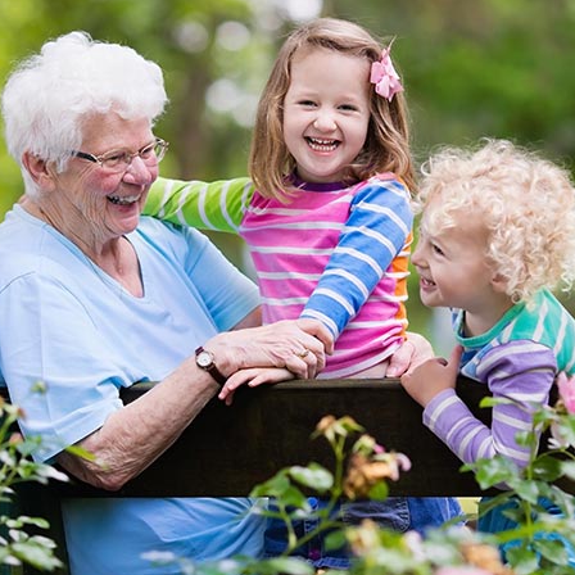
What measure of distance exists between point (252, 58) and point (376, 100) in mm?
41028

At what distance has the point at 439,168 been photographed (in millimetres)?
6135

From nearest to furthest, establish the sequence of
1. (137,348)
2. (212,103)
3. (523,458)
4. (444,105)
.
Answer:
(523,458) < (137,348) < (444,105) < (212,103)

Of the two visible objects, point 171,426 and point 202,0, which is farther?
point 202,0

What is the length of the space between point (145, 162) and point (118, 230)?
0.53 feet

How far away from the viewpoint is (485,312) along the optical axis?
19.3 feet

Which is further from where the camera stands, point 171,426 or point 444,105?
point 444,105

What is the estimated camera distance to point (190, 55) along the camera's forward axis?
44.0 meters

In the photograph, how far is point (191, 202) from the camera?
752 centimetres

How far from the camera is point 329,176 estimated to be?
6.92 metres

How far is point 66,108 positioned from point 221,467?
1.22 metres

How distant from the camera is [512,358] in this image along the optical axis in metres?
5.52

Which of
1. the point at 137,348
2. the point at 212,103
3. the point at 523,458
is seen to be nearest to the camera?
the point at 523,458

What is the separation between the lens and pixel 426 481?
5.51 meters

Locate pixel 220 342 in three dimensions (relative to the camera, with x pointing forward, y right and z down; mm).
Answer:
(5935, -130, 105)

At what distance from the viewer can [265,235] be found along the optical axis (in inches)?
277

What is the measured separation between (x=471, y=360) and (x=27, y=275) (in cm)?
98

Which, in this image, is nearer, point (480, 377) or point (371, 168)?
point (480, 377)

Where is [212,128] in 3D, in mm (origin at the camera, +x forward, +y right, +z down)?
(47728, -1162, -2454)

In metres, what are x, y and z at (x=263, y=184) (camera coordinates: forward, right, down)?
(6.98, -0.05, -0.23)

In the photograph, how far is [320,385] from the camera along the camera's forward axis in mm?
5486

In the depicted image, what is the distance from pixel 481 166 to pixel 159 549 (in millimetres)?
1068

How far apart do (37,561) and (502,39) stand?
99.1 ft
